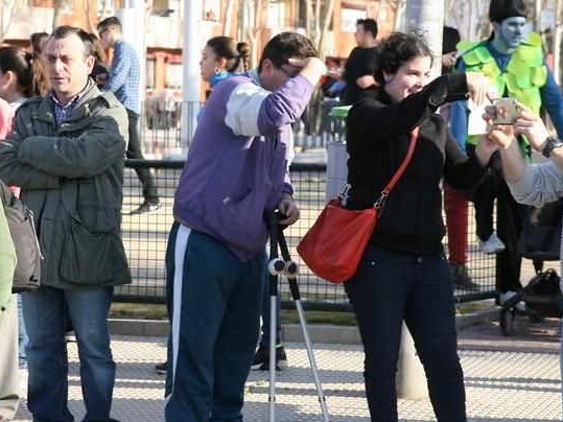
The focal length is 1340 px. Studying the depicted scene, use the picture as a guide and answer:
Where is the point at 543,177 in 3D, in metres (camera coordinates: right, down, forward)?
(1.02, -0.13, 5.27)

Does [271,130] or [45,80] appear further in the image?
[45,80]

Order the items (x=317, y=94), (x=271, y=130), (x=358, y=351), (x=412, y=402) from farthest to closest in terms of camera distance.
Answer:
(x=317, y=94)
(x=358, y=351)
(x=412, y=402)
(x=271, y=130)

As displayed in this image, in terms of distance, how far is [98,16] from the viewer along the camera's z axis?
65828 mm

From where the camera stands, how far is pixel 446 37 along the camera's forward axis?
11.2m

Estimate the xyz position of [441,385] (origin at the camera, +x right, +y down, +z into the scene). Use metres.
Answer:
(0.73, 0.80, 6.16)

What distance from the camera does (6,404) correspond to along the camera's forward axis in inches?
293

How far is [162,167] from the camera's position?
10356 mm

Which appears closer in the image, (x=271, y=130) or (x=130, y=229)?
(x=271, y=130)

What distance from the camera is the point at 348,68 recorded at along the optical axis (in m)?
11.5

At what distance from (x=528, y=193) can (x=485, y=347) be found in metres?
4.57

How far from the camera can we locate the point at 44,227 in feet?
21.9

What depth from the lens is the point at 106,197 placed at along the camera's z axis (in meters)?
6.78

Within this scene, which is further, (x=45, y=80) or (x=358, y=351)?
(x=358, y=351)

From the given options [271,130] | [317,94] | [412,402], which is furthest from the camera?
[317,94]

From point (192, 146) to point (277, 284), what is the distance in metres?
0.84

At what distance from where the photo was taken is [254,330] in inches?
257

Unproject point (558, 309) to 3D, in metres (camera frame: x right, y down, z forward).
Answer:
(2.02, 0.72, 9.85)

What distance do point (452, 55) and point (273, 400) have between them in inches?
189

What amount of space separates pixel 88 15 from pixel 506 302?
45353mm

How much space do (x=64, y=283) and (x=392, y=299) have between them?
1.69m

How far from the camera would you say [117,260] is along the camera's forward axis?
6.76 m

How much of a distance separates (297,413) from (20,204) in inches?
106
